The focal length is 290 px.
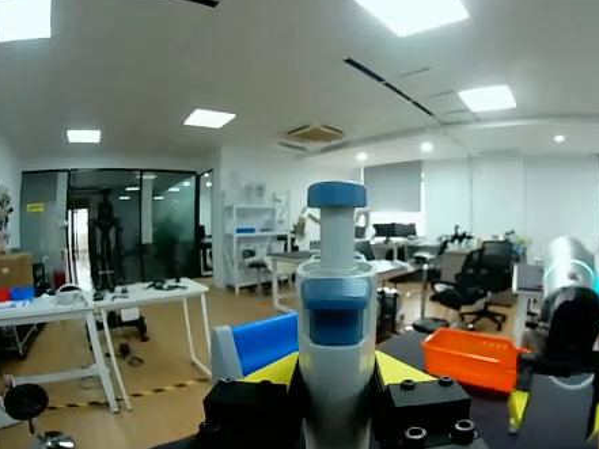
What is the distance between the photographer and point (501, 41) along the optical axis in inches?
59.87

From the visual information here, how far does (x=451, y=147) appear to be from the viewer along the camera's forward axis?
4460 millimetres

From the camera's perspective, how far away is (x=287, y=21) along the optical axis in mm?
1762

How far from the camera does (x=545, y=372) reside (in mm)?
214

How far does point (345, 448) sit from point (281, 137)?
504.7cm

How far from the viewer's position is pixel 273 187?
5.626 m

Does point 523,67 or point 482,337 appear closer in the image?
point 482,337

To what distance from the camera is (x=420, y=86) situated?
8.650 ft

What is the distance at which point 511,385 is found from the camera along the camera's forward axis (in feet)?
1.518

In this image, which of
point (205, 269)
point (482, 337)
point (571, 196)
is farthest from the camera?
point (205, 269)

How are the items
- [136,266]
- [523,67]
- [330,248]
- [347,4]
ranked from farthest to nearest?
[136,266] → [523,67] → [347,4] → [330,248]

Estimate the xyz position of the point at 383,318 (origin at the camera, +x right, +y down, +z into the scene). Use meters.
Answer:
(0.897, 1.009, 2.898)

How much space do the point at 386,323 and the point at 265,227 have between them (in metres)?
3.204

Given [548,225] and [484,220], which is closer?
[548,225]

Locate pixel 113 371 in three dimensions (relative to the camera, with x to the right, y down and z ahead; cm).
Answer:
(-163.7, 118.2, 184.8)

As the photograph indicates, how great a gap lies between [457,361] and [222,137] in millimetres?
4846

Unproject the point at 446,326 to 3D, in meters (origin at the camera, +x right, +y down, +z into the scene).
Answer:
(1.123, 0.782, 1.922)

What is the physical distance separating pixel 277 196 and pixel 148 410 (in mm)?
4596

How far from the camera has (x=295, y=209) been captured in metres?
5.870

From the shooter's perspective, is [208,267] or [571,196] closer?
[571,196]

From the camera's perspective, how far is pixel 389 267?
244.6cm

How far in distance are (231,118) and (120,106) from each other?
1563 millimetres

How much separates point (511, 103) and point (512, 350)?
10.329 ft
